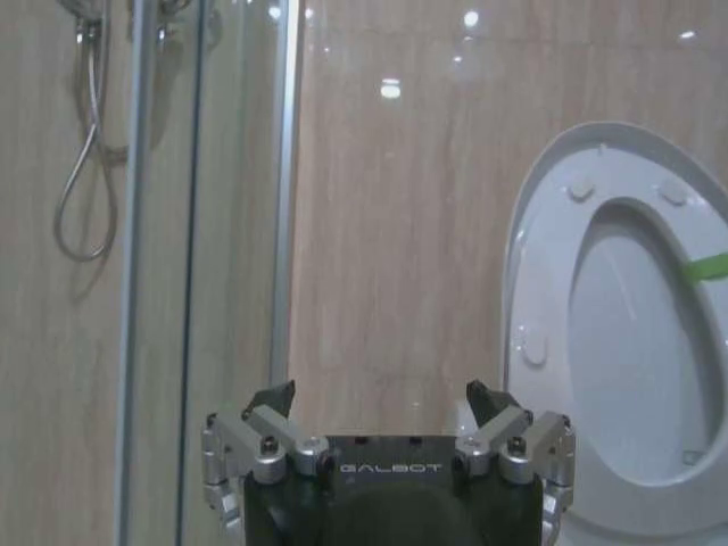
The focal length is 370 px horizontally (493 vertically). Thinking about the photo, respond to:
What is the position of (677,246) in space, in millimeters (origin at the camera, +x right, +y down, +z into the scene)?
(458, -34, 535)

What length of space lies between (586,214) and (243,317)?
601 mm

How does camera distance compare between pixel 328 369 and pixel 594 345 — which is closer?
pixel 594 345

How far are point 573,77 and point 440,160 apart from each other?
0.336m

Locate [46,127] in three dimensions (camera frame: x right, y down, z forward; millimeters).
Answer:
(-792, -277, 906)

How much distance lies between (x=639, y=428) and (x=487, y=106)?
22.54 inches

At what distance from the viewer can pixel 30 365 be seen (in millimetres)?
915

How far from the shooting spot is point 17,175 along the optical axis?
2.989 ft

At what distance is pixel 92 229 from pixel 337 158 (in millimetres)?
619

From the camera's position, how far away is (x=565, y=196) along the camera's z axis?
1.851ft

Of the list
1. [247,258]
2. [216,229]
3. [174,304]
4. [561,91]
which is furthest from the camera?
[561,91]

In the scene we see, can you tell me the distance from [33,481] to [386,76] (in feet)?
3.751

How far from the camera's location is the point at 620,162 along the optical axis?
0.573 m

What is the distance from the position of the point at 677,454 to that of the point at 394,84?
735mm

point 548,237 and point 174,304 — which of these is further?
point 548,237

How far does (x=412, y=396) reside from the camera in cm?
84.5

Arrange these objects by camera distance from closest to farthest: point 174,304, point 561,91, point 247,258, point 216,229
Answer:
1. point 174,304
2. point 216,229
3. point 247,258
4. point 561,91

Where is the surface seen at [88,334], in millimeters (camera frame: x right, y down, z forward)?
(-690, 108, 908)

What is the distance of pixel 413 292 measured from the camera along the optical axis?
0.848 meters

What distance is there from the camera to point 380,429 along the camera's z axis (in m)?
0.842

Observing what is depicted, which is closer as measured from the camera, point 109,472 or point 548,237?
point 548,237

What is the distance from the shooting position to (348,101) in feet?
2.828

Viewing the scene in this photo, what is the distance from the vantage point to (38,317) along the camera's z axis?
913mm
